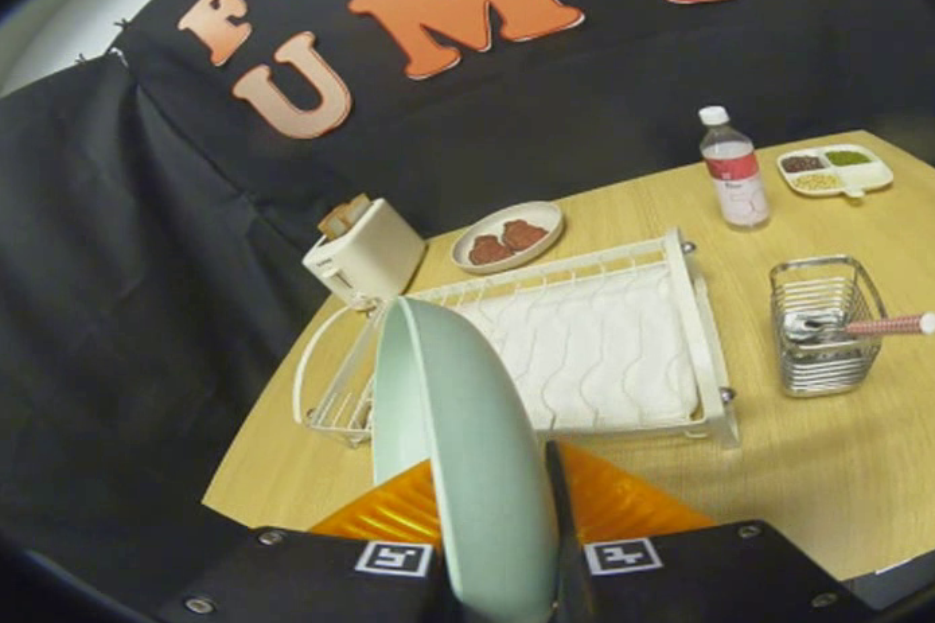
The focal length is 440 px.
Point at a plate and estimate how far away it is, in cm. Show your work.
Location: (534, 213)
Opposite edges: (451, 255), (562, 222)
Size in pixels = sqrt((562 - 451)^2 + (255 - 222)^2) = 116 px
Actual size: about 19.5 cm
Distance = focal length * actual size / size in pixels = 440 * 19.5 / 116 = 74.0 cm
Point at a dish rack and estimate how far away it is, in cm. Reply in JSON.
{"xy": [595, 320], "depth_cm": 47.4}
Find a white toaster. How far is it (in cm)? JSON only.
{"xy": [361, 263], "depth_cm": 67.8}
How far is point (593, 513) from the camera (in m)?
0.10
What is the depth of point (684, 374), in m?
0.36
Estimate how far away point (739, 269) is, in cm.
44.5
